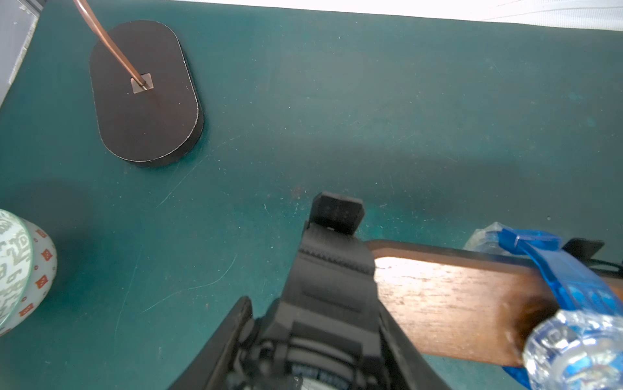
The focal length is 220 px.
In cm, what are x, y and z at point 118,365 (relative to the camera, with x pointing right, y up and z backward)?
(-19.2, -15.8, -21.8)

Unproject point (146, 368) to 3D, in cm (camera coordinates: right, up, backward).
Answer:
(-16.4, -16.1, -21.8)

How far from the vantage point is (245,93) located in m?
0.300

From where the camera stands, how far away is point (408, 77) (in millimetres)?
317

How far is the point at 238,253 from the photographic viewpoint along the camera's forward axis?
0.816ft

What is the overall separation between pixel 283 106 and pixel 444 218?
246 mm

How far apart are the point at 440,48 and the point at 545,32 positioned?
0.181 metres

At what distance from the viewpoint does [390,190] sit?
0.274 metres

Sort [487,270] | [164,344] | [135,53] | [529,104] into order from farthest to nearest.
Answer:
[529,104], [135,53], [164,344], [487,270]

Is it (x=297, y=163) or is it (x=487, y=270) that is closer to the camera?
(x=487, y=270)

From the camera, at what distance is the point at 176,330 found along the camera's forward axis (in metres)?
0.228

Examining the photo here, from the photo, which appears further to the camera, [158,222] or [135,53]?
[135,53]

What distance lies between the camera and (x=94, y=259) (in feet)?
0.789

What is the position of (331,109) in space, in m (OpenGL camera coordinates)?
(0.028, 0.111, -0.299)

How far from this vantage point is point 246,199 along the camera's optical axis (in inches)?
10.40

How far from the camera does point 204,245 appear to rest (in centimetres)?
24.9

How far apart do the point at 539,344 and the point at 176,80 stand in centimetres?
38.9

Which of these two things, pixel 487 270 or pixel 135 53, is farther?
pixel 135 53

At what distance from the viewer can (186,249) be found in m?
0.248

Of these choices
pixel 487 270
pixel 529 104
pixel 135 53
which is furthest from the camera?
pixel 529 104

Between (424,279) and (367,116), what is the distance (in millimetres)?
238

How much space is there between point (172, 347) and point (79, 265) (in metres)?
0.136

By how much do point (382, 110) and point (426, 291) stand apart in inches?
9.90
